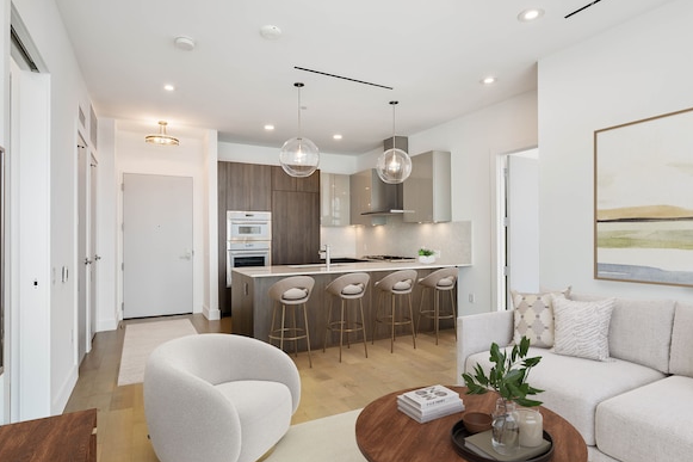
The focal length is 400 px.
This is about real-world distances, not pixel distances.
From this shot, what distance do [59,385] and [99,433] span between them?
0.56 meters

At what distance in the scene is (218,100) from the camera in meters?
4.70

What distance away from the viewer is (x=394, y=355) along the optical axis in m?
4.34

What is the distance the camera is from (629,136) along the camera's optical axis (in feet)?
9.98

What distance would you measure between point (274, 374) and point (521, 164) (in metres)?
4.20

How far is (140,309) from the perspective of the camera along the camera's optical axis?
6.18 metres

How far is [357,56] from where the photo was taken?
11.8 ft

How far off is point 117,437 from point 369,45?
11.3 feet

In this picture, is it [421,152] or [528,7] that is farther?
[421,152]

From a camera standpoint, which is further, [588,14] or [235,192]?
[235,192]

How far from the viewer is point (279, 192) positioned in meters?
6.89

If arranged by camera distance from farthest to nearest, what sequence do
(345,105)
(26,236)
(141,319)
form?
(141,319) > (345,105) > (26,236)

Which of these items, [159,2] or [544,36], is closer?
[159,2]

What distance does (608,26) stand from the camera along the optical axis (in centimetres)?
317

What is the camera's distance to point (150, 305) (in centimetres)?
625

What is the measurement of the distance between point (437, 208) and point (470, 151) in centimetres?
88

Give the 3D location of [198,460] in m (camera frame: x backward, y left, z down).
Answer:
(-2.02, 0.75, 1.16)

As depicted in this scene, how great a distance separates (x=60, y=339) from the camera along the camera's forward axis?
2.88 m

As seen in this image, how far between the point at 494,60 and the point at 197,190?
4.84m

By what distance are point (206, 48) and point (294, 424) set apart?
3.05m

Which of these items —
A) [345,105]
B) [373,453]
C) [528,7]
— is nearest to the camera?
[373,453]

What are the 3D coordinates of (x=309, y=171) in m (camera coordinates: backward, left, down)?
(-4.05, 0.38, -0.60)

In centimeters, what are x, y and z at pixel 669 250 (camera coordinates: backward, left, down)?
(-282, -221, 13)
